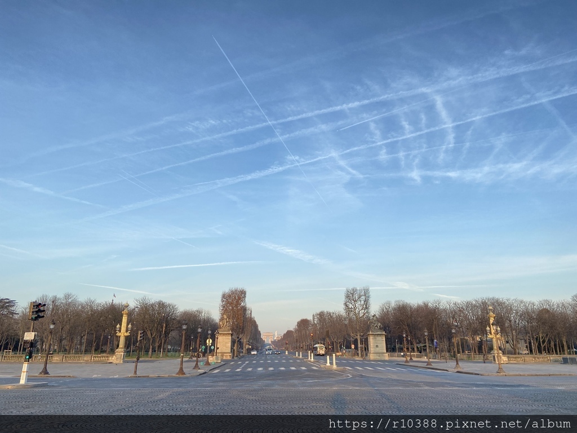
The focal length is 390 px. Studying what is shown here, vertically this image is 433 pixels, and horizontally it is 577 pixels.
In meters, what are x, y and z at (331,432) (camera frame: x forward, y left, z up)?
(9.70, -1.07, -5.37)

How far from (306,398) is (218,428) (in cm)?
687

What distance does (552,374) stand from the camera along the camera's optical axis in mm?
33438

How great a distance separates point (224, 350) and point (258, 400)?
6326cm

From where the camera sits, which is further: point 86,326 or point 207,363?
point 86,326

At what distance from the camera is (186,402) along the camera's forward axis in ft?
50.9

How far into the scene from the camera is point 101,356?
55.0 meters

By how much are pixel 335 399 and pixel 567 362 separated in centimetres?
5310

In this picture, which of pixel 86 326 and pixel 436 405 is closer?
pixel 436 405

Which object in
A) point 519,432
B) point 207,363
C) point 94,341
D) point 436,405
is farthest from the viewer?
point 94,341

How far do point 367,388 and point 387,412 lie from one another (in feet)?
27.9

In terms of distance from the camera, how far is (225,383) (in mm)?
24719

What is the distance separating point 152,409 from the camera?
13.9 meters

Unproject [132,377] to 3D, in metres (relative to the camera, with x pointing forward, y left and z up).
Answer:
(31.41, 12.58, -12.94)

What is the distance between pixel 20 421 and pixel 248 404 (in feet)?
23.8

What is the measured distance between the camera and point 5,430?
10039 millimetres

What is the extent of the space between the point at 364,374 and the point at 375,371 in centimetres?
462

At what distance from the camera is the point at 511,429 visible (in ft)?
33.3

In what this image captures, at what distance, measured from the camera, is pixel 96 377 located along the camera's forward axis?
30.7 m

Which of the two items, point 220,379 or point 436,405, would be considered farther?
point 220,379

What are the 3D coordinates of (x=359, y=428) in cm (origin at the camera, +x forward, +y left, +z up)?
(1028, -186, -559)

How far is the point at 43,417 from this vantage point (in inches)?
472

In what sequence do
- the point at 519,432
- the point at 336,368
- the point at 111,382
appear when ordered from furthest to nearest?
the point at 336,368
the point at 111,382
the point at 519,432
